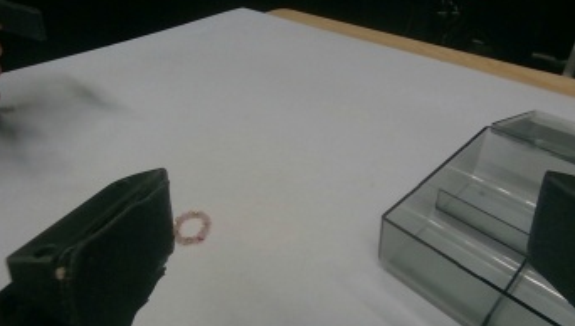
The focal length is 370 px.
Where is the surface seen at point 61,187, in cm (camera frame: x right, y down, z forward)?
(-17.4, 1.9, 29.2)

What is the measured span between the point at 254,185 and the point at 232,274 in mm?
78

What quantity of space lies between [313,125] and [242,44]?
24.2 cm

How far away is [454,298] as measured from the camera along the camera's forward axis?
0.557ft

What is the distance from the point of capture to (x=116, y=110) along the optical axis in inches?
15.27

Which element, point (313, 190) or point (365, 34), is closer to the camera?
point (313, 190)

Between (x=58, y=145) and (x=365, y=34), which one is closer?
(x=58, y=145)

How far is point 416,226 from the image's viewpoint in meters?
0.219

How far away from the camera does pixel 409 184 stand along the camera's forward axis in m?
0.267

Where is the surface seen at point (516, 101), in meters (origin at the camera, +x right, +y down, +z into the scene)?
(0.230, -0.062, 0.350)

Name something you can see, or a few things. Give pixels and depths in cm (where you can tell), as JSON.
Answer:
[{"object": "ring", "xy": [192, 229]}, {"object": "box", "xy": [480, 214], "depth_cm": 20.8}]

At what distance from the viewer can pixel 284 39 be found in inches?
20.90

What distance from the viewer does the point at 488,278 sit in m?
0.197

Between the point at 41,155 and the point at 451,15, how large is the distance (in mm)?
1795

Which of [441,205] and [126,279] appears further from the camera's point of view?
[441,205]

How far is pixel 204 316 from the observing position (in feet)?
0.644

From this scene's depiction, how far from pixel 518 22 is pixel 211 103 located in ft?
5.413

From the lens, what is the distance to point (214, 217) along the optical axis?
0.254m
